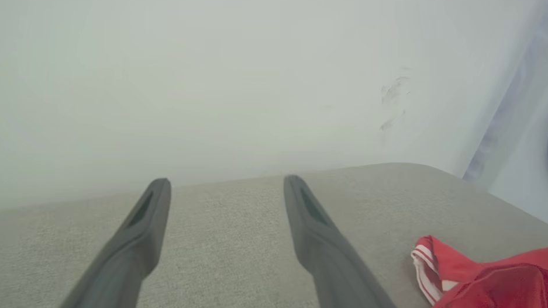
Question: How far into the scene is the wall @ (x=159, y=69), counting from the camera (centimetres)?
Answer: 46.9 centimetres

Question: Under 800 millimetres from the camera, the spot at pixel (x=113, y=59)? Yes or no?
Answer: Yes

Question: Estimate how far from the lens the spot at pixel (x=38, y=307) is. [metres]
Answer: 0.191 metres

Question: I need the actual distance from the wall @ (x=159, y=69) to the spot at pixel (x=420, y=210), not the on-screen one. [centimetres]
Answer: 45.6 centimetres

